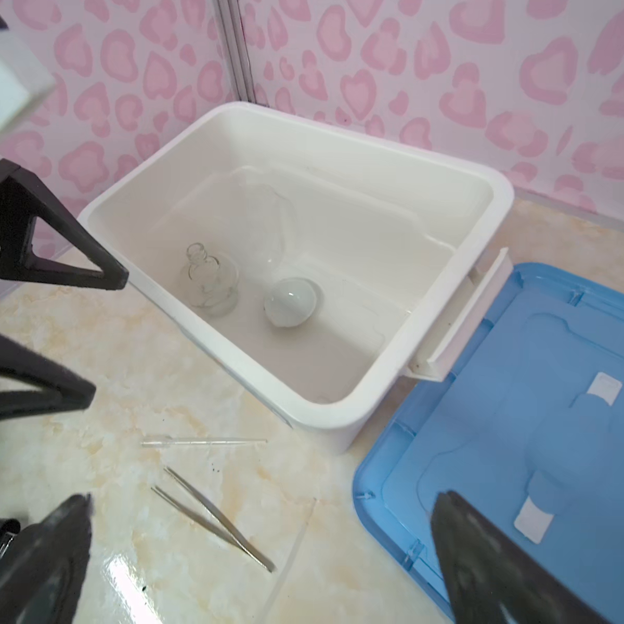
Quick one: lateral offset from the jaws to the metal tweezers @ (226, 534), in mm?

From here, 28mm left.

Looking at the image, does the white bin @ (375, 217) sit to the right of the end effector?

yep

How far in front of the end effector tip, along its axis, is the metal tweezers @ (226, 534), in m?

I'd say 0.141m.

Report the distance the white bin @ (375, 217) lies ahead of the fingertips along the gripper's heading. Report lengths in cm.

The white bin @ (375, 217): 29.8cm.

